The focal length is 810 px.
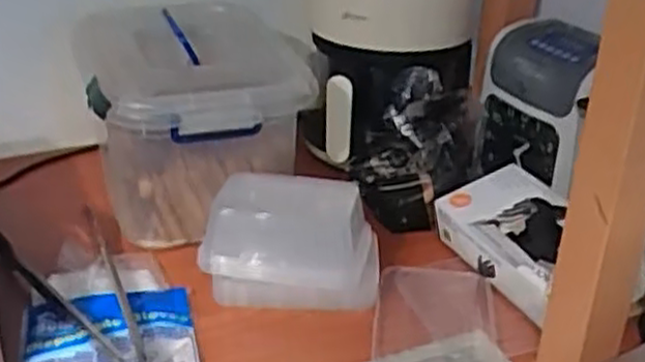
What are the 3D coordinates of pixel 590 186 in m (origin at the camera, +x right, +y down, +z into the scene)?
(0.230, 0.005, 0.691)

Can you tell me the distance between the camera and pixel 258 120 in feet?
2.78

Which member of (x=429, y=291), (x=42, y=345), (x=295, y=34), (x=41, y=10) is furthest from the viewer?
(x=295, y=34)

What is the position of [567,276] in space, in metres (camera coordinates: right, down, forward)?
(0.225, 0.088, 0.741)

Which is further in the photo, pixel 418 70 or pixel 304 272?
pixel 418 70

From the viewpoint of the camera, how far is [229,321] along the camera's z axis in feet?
2.73

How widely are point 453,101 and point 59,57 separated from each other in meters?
0.50

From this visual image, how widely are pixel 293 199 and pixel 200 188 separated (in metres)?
0.13

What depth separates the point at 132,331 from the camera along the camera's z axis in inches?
31.15

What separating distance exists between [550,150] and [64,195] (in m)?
0.59

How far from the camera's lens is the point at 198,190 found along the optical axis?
0.91 metres

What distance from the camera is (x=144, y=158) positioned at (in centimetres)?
88.7

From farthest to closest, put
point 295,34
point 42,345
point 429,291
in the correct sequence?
1. point 295,34
2. point 429,291
3. point 42,345

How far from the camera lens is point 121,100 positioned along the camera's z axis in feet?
2.77

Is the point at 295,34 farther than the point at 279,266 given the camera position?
Yes

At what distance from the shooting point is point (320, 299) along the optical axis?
32.63 inches

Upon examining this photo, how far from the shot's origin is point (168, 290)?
84.0 centimetres

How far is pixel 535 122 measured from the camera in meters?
0.95

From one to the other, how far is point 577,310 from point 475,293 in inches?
6.54

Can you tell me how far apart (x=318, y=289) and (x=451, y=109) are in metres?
0.33

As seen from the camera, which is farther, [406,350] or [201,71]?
[201,71]

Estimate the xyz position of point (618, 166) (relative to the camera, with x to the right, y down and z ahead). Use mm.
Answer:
(235, -12, 639)

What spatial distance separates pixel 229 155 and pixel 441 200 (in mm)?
250
